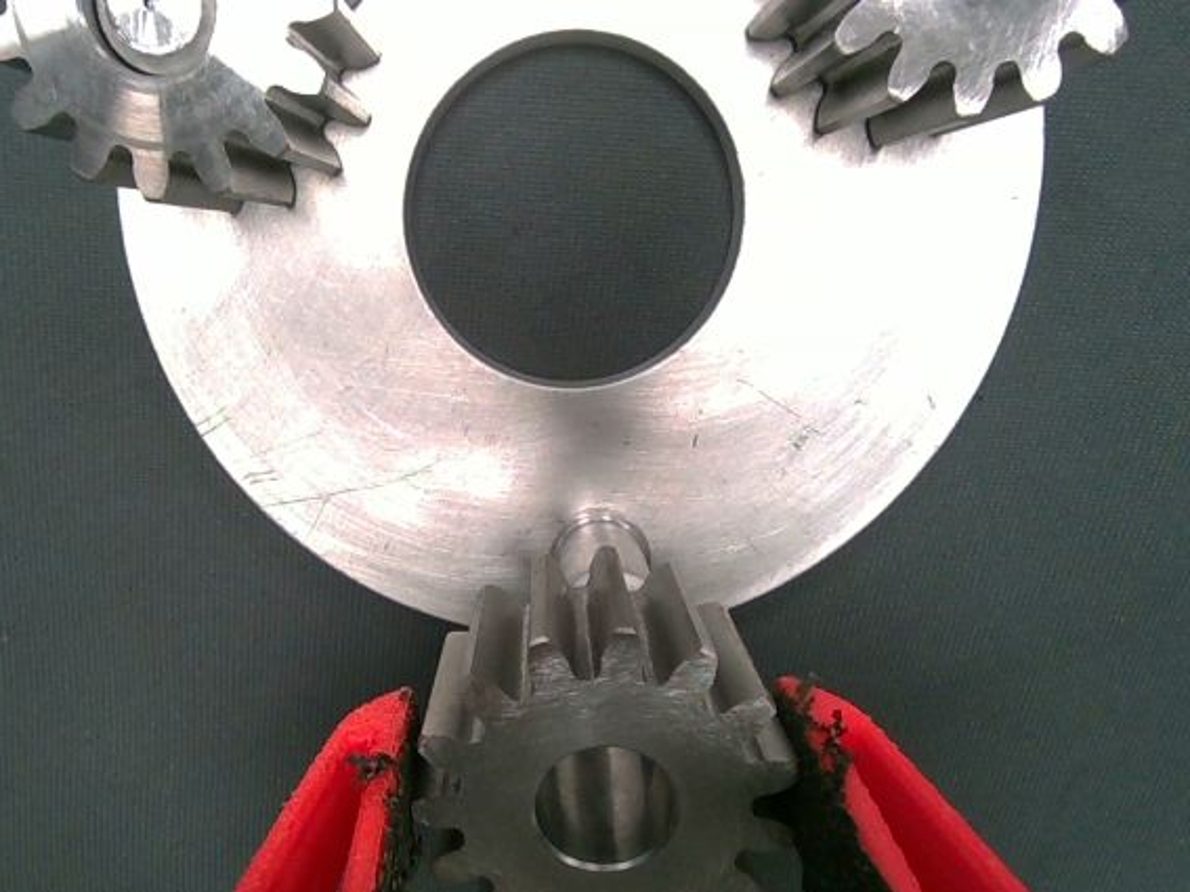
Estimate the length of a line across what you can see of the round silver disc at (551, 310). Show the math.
Physical size ≈ 13.4 cm
Opposite edges: (143, 310), (1010, 310)
Size in the image = 1010 − 143 = 867 px
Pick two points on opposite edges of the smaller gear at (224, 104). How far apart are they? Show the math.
Physical size ≈ 3.9 cm
Opposite edges: (15, 104), (359, 104)
Size in the image = 359 − 15 = 344 px
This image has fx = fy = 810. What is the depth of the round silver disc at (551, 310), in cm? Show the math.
Distance from the camera = focal length × physical size / size in the image = 810 × 13.4 / 867 = 12.5 cm
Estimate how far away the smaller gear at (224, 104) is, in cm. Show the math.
Distance from the camera = focal length × physical size / size in the image = 810 × 3.9 / 344 = 9.2 cm
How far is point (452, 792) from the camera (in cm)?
8.2
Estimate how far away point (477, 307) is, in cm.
12.9
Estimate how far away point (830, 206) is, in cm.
11.9
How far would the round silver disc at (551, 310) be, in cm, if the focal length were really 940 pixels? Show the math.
Distance from the camera = focal length × physical size / size in the image = 940 × 13.4 / 867 = 14.5 cm
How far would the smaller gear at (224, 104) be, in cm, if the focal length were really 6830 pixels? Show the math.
Distance from the camera = focal length × physical size / size in the image = 6830 × 3.9 / 344 = 77.4 cm
